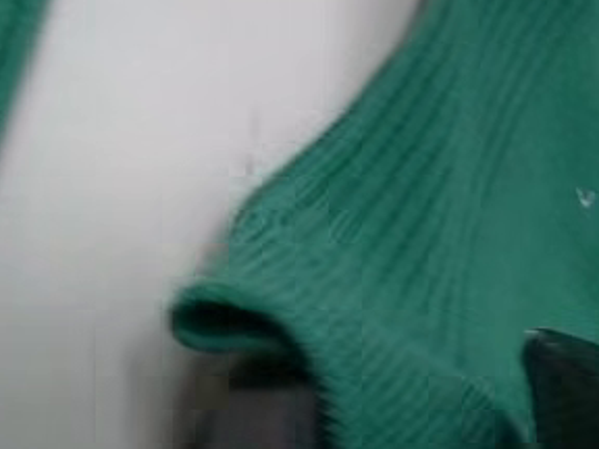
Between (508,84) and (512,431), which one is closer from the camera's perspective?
(512,431)

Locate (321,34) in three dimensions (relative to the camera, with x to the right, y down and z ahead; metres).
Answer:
(0.004, -0.032, 0.139)

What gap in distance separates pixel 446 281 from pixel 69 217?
0.048 m

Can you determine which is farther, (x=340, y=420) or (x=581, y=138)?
(x=581, y=138)

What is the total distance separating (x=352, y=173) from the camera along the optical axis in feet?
0.345

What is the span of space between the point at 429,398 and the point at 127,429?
34 mm

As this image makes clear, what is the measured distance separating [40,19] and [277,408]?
5.9 centimetres

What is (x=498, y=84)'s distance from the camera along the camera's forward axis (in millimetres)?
132

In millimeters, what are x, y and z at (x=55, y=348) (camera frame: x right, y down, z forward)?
(-27, 14, 90)

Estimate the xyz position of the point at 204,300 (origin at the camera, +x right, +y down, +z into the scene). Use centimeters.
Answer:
(-0.9, 0.8, 8.2)

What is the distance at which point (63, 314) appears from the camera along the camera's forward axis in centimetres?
9.2

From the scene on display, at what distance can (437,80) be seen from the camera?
0.116 meters

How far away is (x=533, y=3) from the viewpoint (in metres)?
0.140

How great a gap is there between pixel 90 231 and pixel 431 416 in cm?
4.5

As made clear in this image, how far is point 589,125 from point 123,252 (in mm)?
86

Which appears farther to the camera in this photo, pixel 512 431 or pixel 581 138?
pixel 581 138

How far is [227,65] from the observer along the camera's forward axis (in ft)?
0.397

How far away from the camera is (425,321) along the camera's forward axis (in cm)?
10.2

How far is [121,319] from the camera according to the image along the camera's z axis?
9.6 centimetres

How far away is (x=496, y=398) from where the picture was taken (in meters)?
0.093
